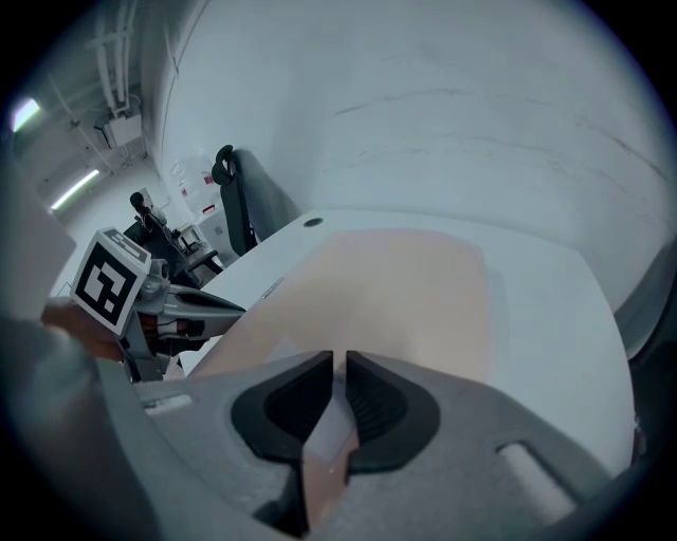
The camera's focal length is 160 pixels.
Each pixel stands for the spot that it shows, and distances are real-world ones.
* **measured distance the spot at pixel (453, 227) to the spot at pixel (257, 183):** 91 cm
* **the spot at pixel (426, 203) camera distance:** 41 cm
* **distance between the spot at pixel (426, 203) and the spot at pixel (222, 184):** 106 cm
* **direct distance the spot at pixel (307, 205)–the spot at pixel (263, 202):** 35 cm
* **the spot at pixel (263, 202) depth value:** 83 cm
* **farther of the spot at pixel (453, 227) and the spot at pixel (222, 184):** the spot at pixel (222, 184)
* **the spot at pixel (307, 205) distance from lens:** 67 cm
